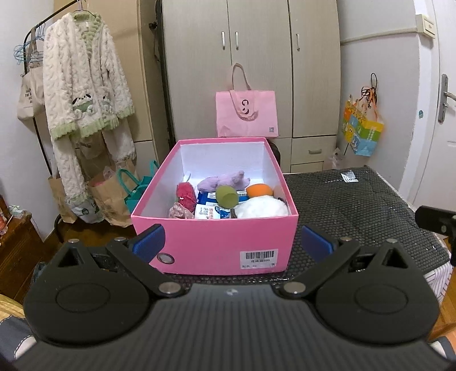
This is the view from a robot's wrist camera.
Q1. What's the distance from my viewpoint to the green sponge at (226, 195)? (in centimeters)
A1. 39.4 cm.

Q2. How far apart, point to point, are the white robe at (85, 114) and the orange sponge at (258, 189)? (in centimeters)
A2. 86.4 cm.

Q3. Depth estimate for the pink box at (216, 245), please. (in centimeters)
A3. 25.4 cm.

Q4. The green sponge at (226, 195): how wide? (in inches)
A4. 1.7 in.

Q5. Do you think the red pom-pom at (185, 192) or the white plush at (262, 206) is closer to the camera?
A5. The white plush.

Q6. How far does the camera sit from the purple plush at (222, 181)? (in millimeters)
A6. 430 mm.

